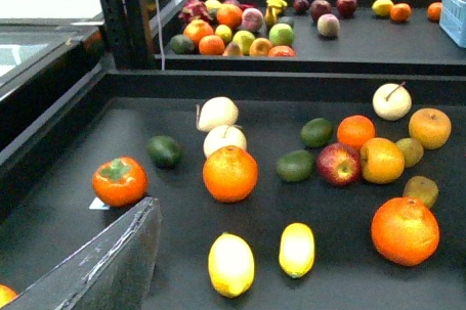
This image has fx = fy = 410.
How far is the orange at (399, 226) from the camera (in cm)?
57.6
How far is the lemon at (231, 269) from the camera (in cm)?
54.7
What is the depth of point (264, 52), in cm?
132.1
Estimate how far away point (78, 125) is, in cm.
92.1
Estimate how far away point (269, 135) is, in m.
0.918
